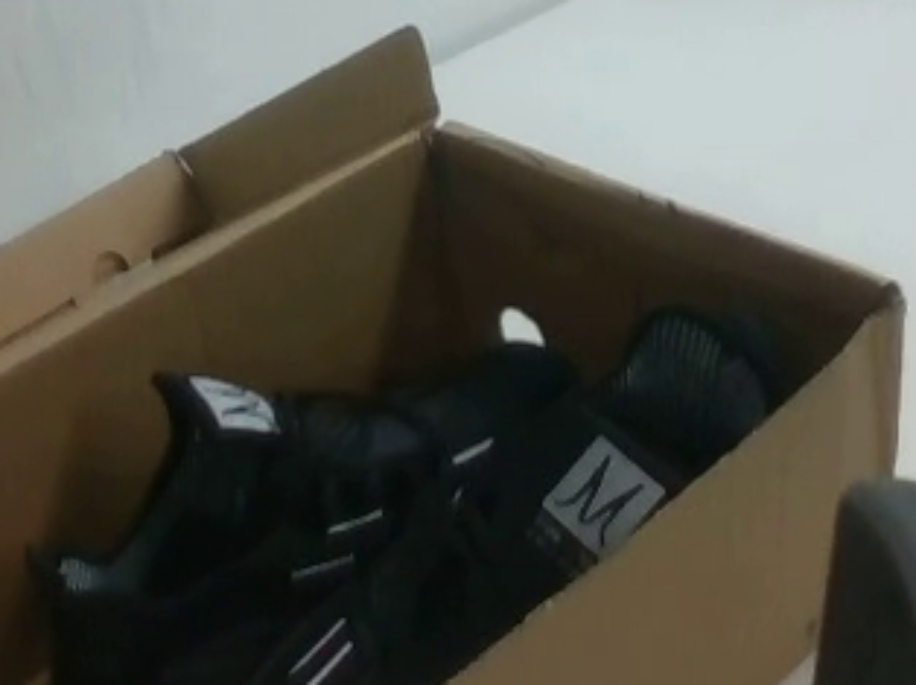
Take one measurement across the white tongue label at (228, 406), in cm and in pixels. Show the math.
Physical size ≈ 2.6 cm
Edge pixels: (203, 398), (275, 422)
Size in pixels = sqrt((275 - 203)^2 + (422 - 398)^2) = 76 px
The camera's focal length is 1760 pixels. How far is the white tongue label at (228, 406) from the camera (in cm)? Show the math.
Depth = focal length * physical size / size in pixels = 1760 * 2.6 / 76 = 60.2 cm
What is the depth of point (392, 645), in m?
0.54
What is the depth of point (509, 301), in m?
0.72
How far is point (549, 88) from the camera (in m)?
1.01
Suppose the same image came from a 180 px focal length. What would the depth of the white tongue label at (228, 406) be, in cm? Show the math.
Depth = focal length * physical size / size in pixels = 180 * 2.6 / 76 = 6.2 cm
